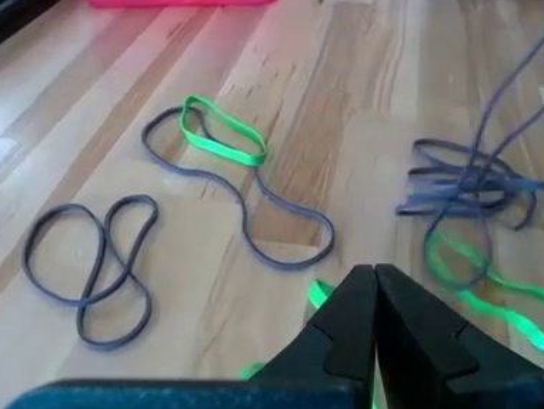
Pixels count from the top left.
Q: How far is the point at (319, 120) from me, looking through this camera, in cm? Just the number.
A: 29.5
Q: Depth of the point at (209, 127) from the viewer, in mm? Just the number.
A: 296
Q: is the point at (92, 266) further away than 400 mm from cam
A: No
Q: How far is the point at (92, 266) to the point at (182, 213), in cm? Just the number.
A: 4.8
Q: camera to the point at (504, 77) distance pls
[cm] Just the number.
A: 32.0
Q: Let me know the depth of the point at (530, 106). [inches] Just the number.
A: 11.6
